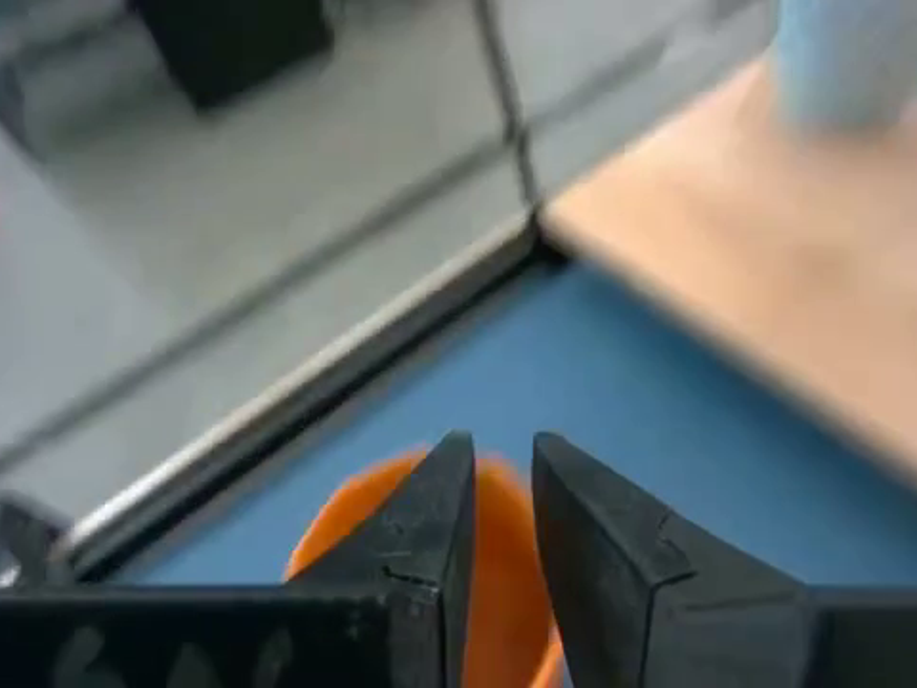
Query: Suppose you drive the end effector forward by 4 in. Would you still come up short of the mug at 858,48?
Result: Yes
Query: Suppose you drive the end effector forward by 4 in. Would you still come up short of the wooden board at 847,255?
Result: Yes
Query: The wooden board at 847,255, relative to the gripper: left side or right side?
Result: Right
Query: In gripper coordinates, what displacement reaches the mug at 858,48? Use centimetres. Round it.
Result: 18 cm to the right, then 9 cm up, then 22 cm forward
